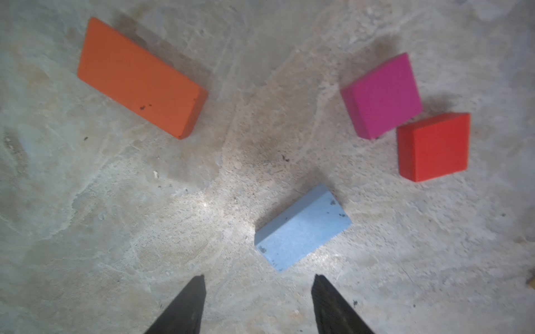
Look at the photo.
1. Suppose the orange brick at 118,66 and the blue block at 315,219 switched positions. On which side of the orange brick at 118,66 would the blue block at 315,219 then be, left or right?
left
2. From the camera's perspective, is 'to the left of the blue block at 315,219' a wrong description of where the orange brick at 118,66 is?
no
